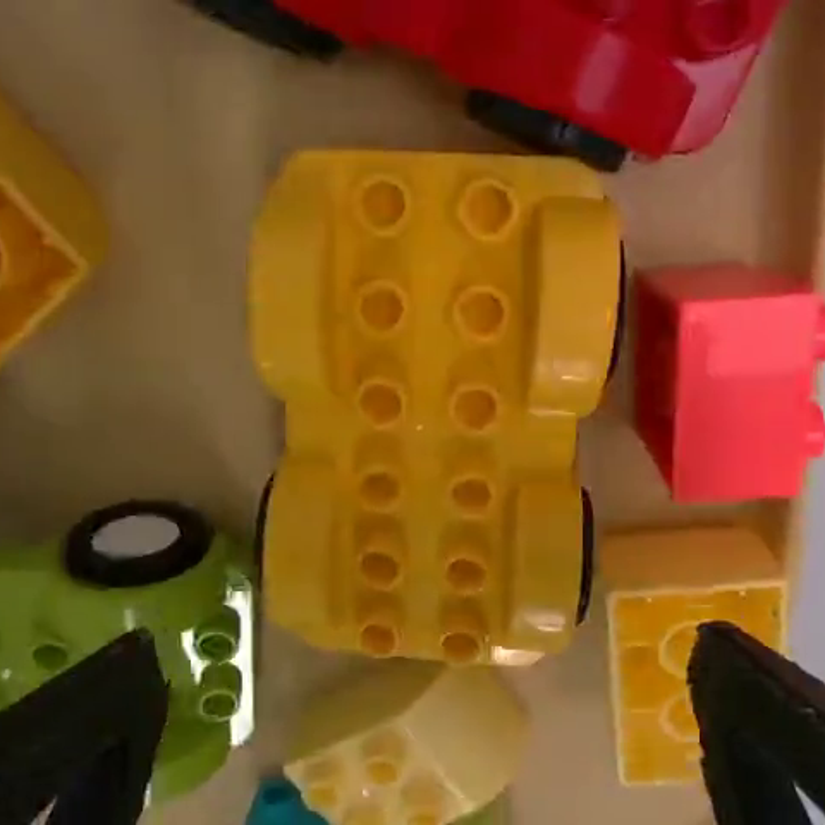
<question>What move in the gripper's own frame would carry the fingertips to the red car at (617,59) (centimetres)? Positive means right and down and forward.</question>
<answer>(+2.5, -7.7, +2.9)</answer>
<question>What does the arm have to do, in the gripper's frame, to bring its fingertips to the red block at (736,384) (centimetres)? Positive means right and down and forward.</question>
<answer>(+4.5, -3.4, +2.1)</answer>
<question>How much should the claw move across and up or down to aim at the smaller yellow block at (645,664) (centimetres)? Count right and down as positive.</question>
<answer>(+4.3, +2.9)</answer>
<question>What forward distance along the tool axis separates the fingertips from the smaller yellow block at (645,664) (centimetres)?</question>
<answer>2.7</answer>
